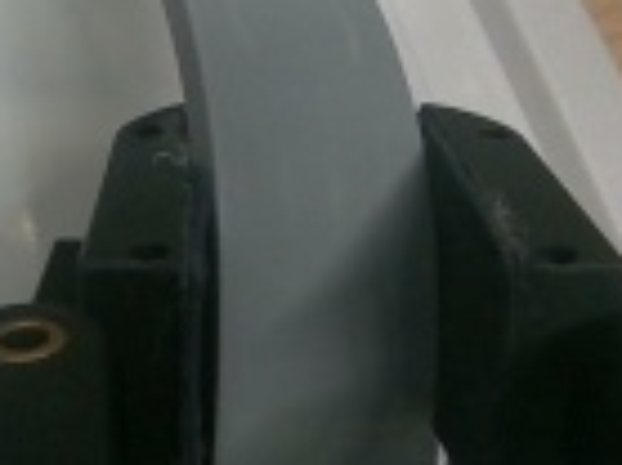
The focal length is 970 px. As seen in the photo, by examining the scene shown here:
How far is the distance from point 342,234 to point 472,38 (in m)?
0.099

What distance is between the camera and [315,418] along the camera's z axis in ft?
0.270

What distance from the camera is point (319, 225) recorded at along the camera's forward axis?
0.085 metres

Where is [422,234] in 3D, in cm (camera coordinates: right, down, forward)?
(1.0, 0.0, 9.1)

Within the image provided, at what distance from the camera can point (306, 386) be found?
0.269ft

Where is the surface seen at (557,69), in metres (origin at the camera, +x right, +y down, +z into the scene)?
(0.043, -0.029, 0.173)

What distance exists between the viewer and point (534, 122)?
16.9 cm

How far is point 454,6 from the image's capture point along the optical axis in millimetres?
177

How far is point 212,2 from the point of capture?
0.296 feet

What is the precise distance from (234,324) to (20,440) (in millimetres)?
23

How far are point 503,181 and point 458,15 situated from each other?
3.76 inches

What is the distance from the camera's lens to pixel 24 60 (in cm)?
14.3

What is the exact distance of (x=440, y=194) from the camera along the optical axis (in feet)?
0.297

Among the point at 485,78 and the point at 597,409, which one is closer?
the point at 597,409

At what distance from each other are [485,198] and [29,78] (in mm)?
83

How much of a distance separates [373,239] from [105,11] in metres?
0.084

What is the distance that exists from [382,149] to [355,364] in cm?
2.0

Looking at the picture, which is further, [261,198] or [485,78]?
[485,78]

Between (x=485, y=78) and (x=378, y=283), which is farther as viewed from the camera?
(x=485, y=78)

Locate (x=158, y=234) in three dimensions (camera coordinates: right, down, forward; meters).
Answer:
(-0.012, 0.000, 0.078)

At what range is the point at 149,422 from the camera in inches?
3.01
